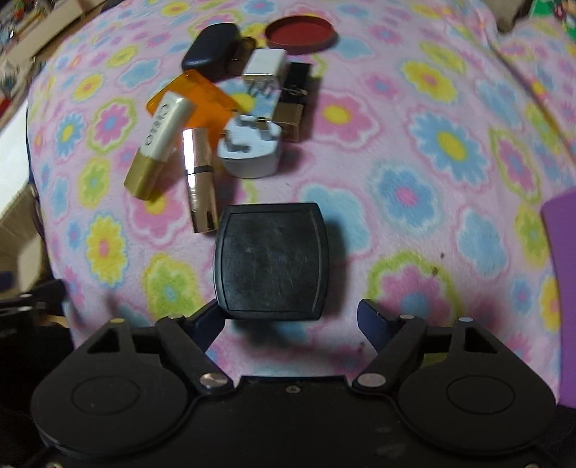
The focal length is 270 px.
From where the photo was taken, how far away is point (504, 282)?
0.513ft

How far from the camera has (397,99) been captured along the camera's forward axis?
0.198m

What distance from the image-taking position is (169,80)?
22.6 cm

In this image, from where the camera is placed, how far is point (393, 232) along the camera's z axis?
0.555 ft

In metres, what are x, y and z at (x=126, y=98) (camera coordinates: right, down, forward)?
(-0.185, -0.155, 0.223)

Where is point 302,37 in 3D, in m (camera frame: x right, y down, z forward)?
(0.009, -0.216, 0.229)

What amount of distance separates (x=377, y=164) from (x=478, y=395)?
0.166 metres

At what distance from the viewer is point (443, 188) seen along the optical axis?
174 mm

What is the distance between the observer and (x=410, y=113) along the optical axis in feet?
0.633

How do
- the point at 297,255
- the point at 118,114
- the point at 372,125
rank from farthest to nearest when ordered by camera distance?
the point at 118,114 > the point at 372,125 > the point at 297,255

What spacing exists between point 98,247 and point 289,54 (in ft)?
0.838

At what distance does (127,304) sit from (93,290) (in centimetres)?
4.9

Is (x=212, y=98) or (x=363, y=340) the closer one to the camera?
(x=363, y=340)

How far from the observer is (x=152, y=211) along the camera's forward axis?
7.37 inches

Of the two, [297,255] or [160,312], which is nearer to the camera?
[297,255]

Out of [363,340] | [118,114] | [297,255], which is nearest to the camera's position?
[297,255]

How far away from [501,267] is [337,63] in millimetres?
229

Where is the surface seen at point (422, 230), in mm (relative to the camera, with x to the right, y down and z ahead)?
(86, -6, 168)

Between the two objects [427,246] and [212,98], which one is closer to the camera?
[427,246]

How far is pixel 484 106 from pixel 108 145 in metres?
0.380

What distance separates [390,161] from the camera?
18.2cm

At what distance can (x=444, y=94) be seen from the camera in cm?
20.0

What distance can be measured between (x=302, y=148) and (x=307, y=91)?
0.202 ft
